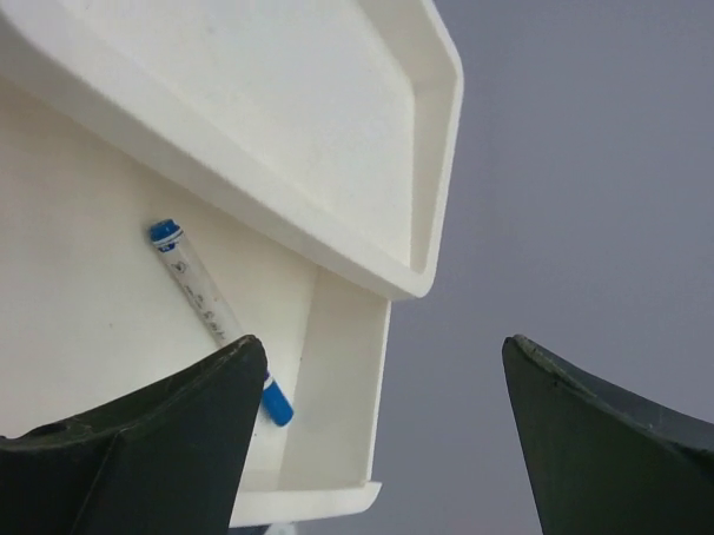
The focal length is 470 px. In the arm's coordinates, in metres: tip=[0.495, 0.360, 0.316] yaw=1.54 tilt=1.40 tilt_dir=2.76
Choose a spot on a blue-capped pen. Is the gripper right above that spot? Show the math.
Blue-capped pen: at (210, 310)
Spot straight below the gripper: (111, 369)
Gap right in the image ≈ 0.047 m
Gap up in the image ≈ 0.038 m
Image right, in the arm's axes = (cos(yaw), sin(yaw)) = (cos(1.54), sin(1.54)) = (0.031, 1.000)
Image up, in the arm's axes = (-sin(yaw), cos(yaw)) = (-1.000, 0.031)
Move = gap right · image right + gap up · image up = 0.047 · (0.031, 1.000) + 0.038 · (-1.000, 0.031) = (-0.037, 0.048) m
New position = tip + move = (0.495, 0.360) + (-0.037, 0.048) = (0.458, 0.408) m
Length of the move = √((-0.037)² + 0.048²) = 0.061 m
Lined up (within 0.02 m)? 0.061 ≥ 0.02, so no
